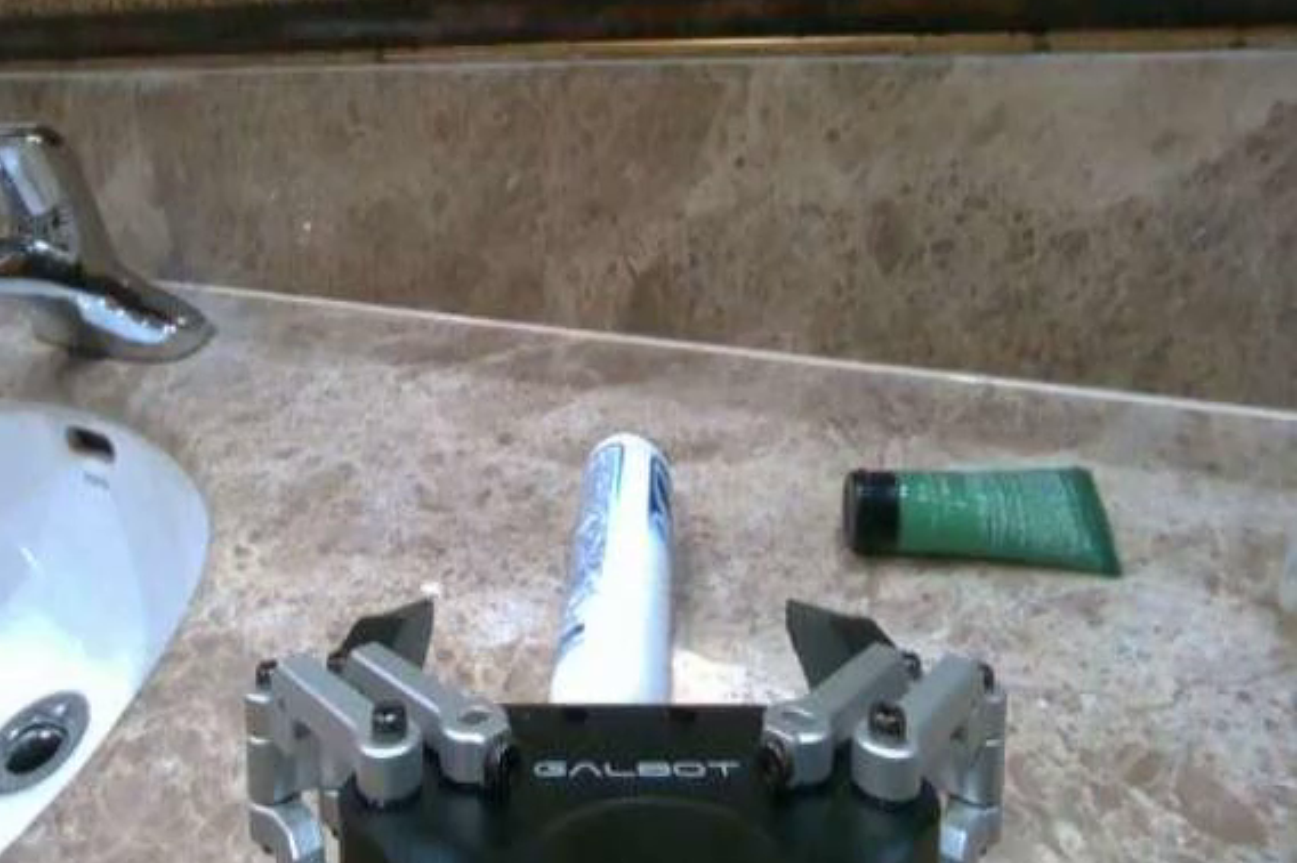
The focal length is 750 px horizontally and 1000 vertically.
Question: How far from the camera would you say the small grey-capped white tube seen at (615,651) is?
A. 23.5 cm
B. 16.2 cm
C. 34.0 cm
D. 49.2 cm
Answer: A

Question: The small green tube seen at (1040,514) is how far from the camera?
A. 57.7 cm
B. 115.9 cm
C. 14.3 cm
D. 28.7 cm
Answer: D

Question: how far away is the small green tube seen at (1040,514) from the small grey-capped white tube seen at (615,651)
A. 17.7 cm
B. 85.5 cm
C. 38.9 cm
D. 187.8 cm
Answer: A

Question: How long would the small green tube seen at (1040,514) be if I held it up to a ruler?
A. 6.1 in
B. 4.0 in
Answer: B

